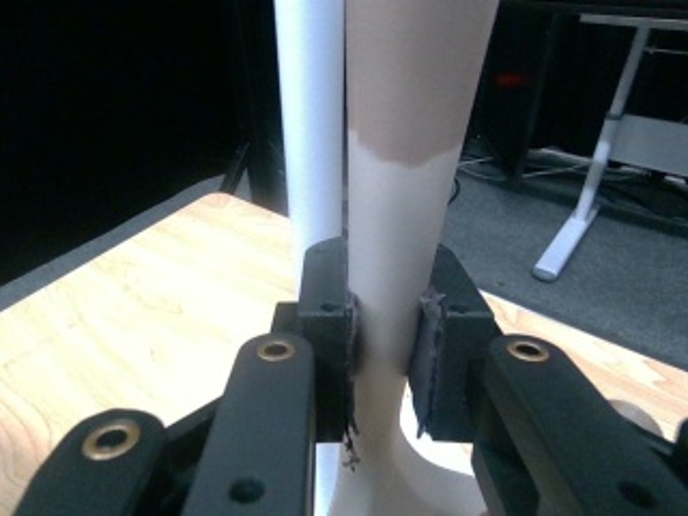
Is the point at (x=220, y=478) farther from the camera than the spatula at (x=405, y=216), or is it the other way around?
Between the spatula at (x=405, y=216) and the point at (x=220, y=478), the one that lies farther from the camera is the spatula at (x=405, y=216).
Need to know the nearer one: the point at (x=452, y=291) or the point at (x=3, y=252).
Measured from the camera, the closer of the point at (x=452, y=291) and the point at (x=3, y=252) is the point at (x=452, y=291).
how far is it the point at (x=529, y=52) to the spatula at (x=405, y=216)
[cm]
The actual distance between the point at (x=529, y=52) and the spatula at (x=405, y=216) is close to 184.0 centimeters.
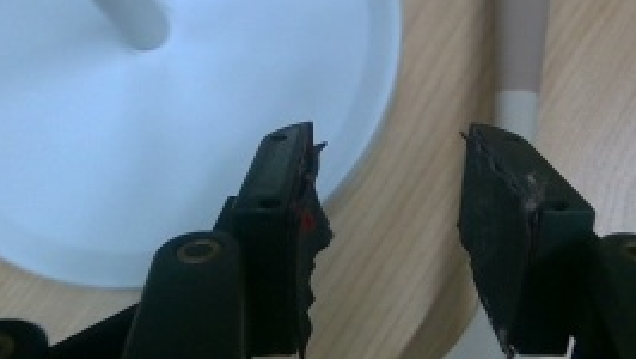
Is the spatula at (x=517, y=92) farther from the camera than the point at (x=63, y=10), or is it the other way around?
Between the point at (x=63, y=10) and the spatula at (x=517, y=92), the one that lies farther from the camera is the point at (x=63, y=10).
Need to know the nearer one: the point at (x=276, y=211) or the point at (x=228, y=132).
Measured from the camera, the closer of the point at (x=276, y=211) and the point at (x=228, y=132) is the point at (x=276, y=211).
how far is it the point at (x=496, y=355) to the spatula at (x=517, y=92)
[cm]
The actual distance between the point at (x=496, y=355) and the spatula at (x=517, y=92) is close to 9.3 centimeters.
